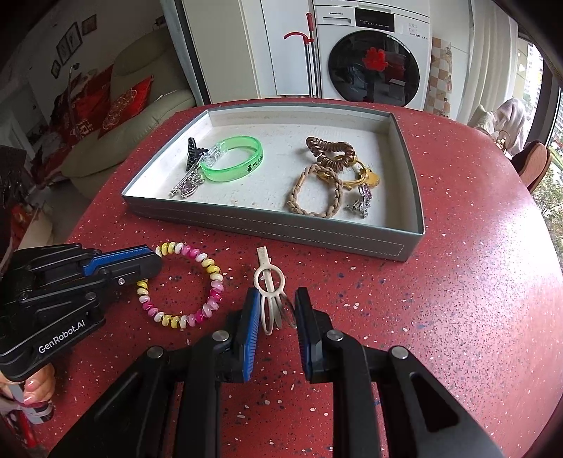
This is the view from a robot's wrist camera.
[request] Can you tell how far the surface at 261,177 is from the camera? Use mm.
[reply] Approx. 220 mm
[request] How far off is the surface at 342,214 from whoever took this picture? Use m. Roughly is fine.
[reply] Approx. 0.18 m
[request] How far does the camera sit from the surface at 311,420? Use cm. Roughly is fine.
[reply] Approx. 10 cm
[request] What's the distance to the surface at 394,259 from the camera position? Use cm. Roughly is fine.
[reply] Approx. 15 cm
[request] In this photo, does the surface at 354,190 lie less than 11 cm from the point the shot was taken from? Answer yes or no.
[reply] No
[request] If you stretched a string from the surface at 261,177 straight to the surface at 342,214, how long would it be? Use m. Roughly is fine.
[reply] Approx. 0.09 m
